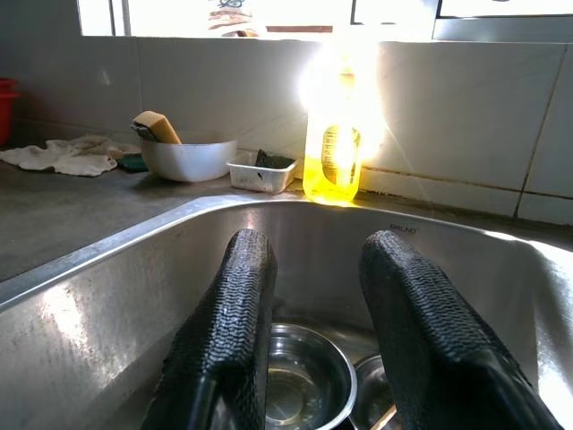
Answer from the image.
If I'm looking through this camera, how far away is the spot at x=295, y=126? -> Approx. 52.0 cm.
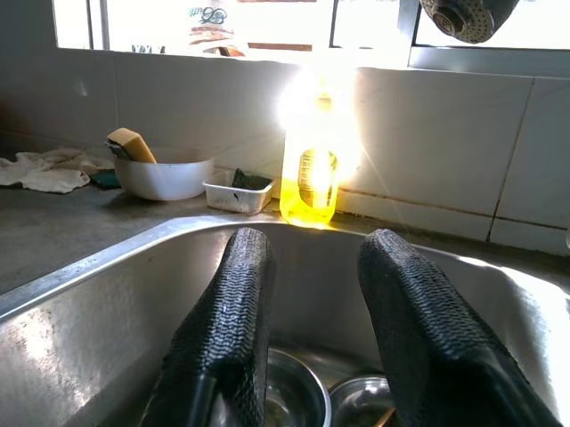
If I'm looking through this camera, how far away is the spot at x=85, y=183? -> Approx. 53.2 cm.
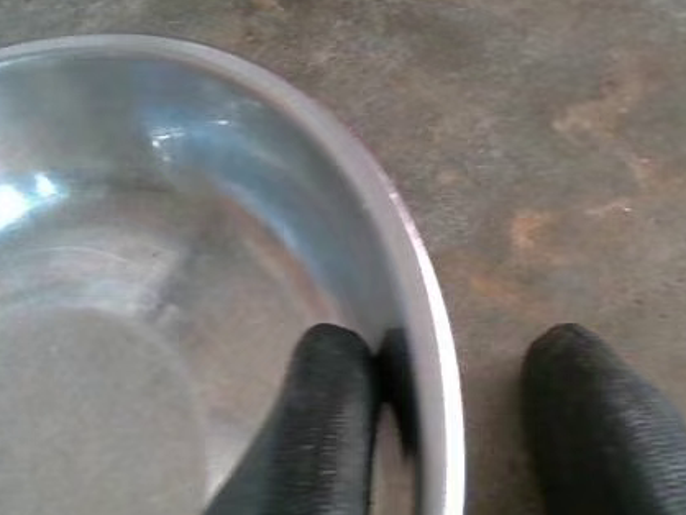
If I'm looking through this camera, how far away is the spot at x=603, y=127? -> Approx. 13.2 cm.
